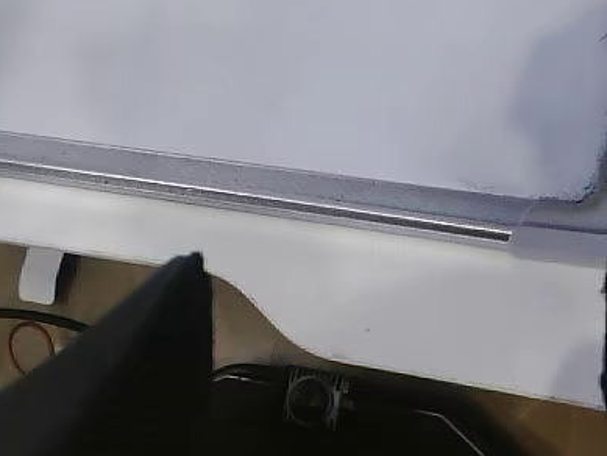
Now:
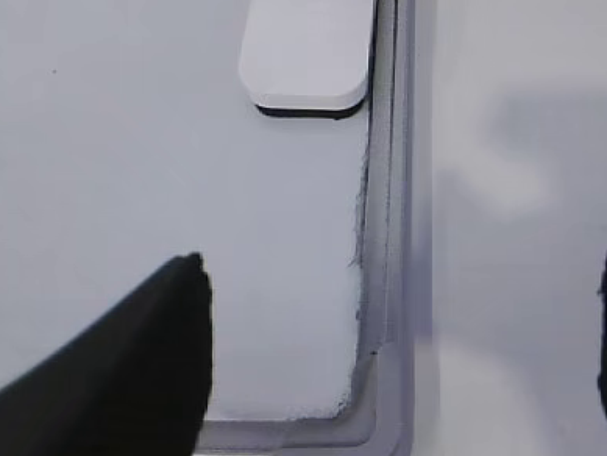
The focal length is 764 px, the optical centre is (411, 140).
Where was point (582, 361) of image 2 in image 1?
out of view
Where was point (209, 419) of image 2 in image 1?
[450, 188]
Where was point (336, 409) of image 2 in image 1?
[582, 193]
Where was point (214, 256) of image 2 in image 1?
[452, 20]
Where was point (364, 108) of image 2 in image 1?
out of view
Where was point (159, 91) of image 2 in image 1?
out of view
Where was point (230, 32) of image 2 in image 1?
out of view
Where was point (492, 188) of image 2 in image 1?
out of view
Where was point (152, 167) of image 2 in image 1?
out of view
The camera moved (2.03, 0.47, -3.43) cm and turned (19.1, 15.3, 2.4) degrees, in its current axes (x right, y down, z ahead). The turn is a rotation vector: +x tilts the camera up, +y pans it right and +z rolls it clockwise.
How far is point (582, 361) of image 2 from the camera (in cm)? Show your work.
Same point in image 1: out of view, so can't triangulate
Depth by eye ~ 31.4 cm
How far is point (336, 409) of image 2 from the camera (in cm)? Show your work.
Same point in image 1: (582, 193)
Lens distortion: small
Corrected for the turn = (582, 193) rotated by (-19.1, -15.3, -2.4) degrees = (386, 458)
Disparity in x = 386 - 336 = 50 px
Pixels from centre = 386 - 411 = -25 px
Depth = (focal length * move right - pixels from centre * move ahead) / disparity = (764 * 2.03 - (-25) * (-3.43)) / 50 = (1550.92 - 85.75) / 50 = 1465.17 / 50 = 29.3 cm
